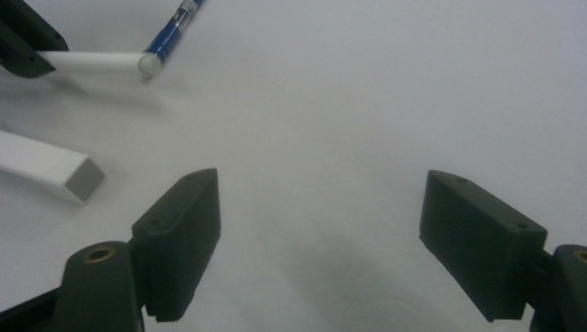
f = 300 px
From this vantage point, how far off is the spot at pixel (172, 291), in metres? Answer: 0.066 m
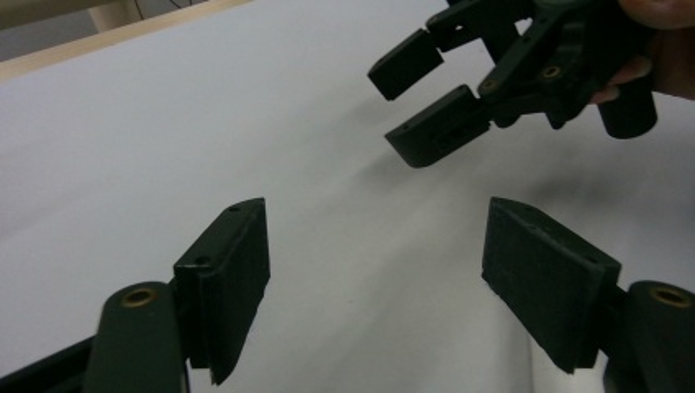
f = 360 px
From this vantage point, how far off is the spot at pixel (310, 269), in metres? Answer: 0.189 m
